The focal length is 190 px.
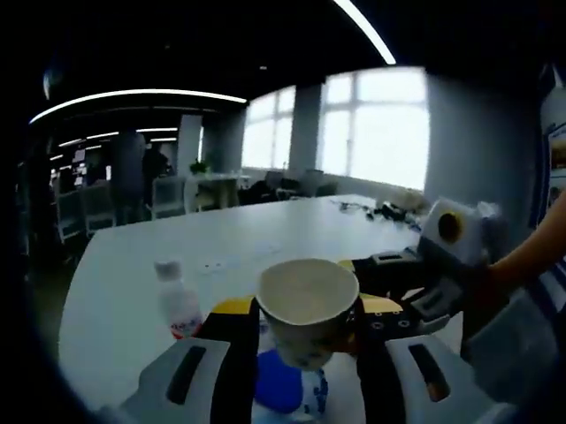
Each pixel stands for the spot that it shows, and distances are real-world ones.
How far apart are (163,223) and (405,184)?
2.487 m

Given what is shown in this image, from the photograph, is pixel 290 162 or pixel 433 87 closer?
pixel 433 87

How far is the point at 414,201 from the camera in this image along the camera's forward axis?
1430 mm

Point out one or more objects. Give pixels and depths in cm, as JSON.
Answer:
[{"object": "bottle", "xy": [177, 300], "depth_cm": 15.6}]

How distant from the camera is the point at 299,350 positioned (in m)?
0.102

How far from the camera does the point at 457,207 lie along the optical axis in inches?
4.90

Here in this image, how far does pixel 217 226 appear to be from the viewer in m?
0.752

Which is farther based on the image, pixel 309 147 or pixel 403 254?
pixel 309 147

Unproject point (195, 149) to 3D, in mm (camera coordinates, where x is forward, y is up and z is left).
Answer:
(4528, 1952, 3027)

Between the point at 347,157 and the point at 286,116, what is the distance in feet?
5.178

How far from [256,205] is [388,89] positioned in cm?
240.2

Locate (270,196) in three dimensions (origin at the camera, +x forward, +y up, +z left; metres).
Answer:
(2.649, 0.301, 0.443)

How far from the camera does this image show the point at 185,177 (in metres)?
1.817

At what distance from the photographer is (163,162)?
1.872 meters

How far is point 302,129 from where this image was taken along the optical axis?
10.028 ft

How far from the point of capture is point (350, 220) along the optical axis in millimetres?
1027

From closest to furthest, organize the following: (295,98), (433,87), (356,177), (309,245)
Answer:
(309,245)
(433,87)
(356,177)
(295,98)

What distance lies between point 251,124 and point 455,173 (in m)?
4.198
